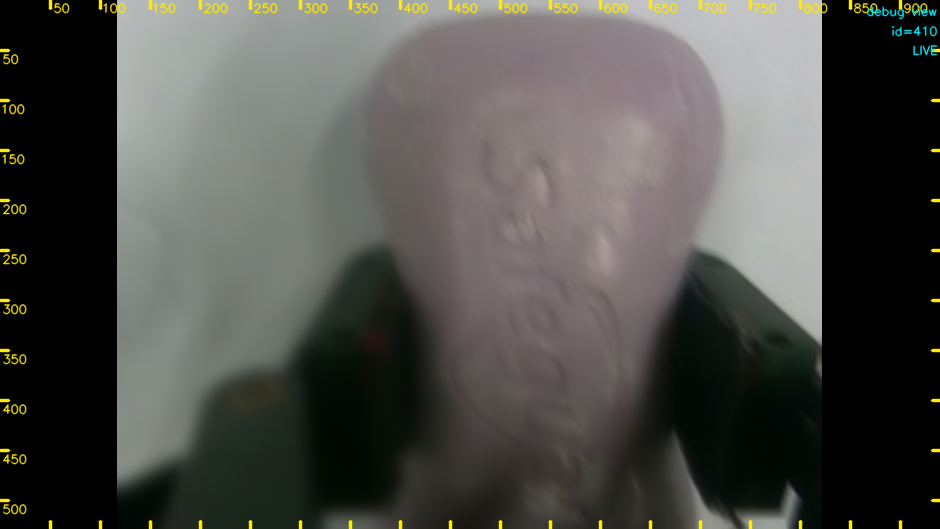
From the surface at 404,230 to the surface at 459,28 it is 2.7 cm.
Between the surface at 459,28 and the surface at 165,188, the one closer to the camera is the surface at 459,28.
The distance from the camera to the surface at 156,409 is 11.9 cm.
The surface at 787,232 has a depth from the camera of 11.2 cm.
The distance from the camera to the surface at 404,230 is 8.0 cm.
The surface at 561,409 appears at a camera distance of 7.8 cm.
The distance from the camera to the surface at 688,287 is 8.5 cm.
